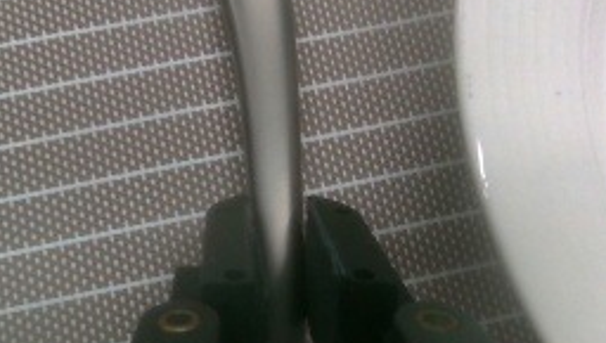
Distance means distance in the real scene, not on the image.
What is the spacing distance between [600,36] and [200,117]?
0.292 ft

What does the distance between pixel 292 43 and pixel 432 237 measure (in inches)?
2.17

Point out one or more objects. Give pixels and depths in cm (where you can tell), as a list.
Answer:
- white plate (604,138)
- striped placemat (84,162): 11.5 cm
- grey metal utensil (263,76): 10.6 cm

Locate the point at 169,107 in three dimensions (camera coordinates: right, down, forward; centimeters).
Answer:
(-3.2, -1.5, 12.1)

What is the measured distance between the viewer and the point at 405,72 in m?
0.133

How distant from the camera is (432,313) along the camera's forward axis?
7.4cm

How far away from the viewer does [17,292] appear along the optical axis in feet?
0.347

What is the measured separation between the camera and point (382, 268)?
3.08 inches

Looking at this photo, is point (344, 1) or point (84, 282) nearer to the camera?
point (84, 282)

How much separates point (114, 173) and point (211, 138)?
0.024 meters

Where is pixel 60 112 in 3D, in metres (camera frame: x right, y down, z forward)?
(-0.057, -0.014, 0.116)

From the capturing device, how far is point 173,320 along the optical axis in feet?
0.223

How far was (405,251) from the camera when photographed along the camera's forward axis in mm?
123

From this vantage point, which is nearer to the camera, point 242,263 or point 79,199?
point 242,263

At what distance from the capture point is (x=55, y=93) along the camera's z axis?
11.7 cm

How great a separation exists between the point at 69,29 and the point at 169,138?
37mm

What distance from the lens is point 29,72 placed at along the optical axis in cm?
11.7

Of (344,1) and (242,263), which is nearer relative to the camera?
(242,263)
